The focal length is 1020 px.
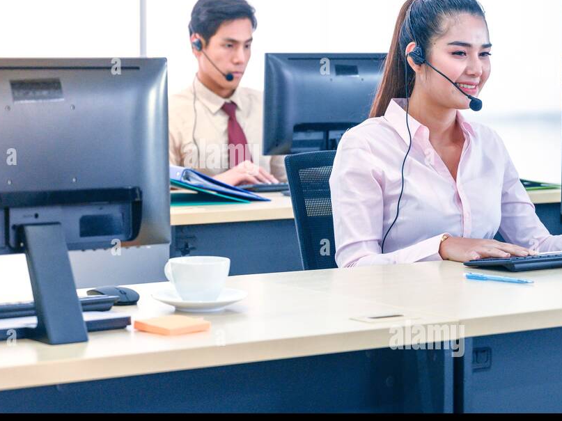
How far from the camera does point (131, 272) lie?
10.2ft

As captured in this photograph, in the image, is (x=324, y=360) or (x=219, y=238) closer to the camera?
(x=324, y=360)

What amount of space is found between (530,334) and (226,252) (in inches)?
58.3

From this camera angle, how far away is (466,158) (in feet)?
8.09

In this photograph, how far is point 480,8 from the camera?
239 cm

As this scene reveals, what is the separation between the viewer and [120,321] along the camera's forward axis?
1.55 m

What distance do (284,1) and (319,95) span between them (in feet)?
7.81

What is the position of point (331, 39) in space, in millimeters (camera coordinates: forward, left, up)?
(5833, -287, 981)

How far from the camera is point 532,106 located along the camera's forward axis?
18.5 feet

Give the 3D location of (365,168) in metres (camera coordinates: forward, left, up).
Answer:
(2.36, -0.19, 0.10)

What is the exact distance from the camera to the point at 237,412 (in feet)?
5.24

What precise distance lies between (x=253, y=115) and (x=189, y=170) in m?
0.87

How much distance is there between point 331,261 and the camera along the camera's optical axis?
251 centimetres

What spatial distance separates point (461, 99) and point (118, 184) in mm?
1001

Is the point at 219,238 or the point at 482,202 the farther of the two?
the point at 219,238

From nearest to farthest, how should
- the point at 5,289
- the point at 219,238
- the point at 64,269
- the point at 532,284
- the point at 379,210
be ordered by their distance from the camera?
the point at 64,269 < the point at 532,284 < the point at 379,210 < the point at 219,238 < the point at 5,289

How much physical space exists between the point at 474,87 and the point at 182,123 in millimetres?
1836

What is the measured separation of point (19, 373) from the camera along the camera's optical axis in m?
1.30

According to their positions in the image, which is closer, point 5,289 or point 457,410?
point 457,410

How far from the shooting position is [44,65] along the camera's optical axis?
5.22ft

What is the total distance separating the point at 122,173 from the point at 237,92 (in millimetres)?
2512

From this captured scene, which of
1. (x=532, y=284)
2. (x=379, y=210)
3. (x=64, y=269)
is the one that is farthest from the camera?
(x=379, y=210)

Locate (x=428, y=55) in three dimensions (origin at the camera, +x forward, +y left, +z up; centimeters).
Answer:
(242, -35, 37)
